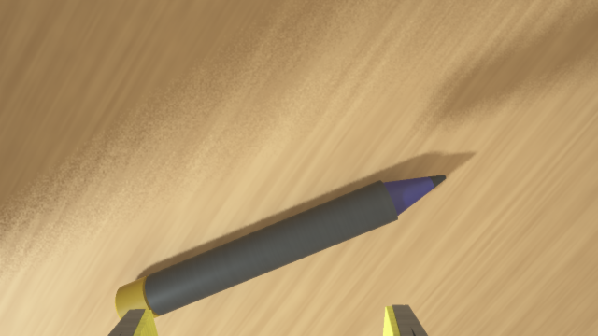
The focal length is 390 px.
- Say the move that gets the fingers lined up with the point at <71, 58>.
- Translate 71 mm to the left and 53 mm up.
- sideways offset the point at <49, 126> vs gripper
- Close to 82 mm to the left.
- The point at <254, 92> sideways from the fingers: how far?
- Maybe 9 mm to the left.
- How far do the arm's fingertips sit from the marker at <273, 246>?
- Close to 45 mm.
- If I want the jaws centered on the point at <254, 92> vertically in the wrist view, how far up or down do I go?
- That's 41 mm up, gripper frame.
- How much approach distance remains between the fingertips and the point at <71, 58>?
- 66 mm more.
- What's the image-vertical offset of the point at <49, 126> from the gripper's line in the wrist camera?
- Around 30 mm up, I think.
